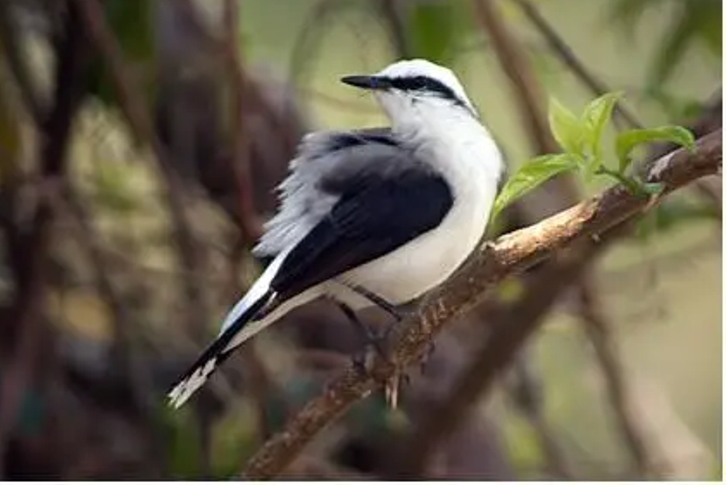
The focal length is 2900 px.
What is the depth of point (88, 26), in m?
1.15
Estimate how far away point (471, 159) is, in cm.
91.9
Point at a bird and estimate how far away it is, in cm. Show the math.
Position in the image: (371, 211)
Edge pixels: (171, 404), (475, 107)
Size in the image = sqrt((475 - 171)**2 + (404 - 107)**2) = 425 px
True size ~ 13.5 cm
Depth = focal length * true size / size in the image = 2900 * 13.5 / 425 = 92.1 cm
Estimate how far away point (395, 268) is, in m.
0.93
